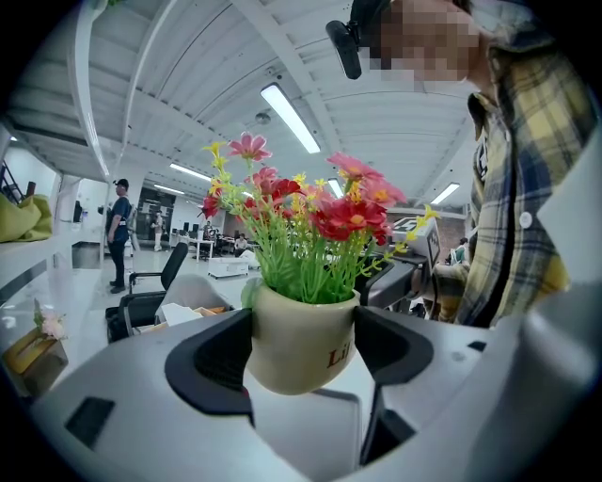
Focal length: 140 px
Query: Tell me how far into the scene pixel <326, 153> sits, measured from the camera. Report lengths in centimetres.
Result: 262.1 cm
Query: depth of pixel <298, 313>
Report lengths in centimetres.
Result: 9.2 cm
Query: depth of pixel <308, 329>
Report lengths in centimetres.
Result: 9.0 cm
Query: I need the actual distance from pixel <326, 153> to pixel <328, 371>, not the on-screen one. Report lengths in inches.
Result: 124.5 in
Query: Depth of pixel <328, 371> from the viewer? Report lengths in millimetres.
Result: 95 mm
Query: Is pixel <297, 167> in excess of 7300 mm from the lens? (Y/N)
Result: N
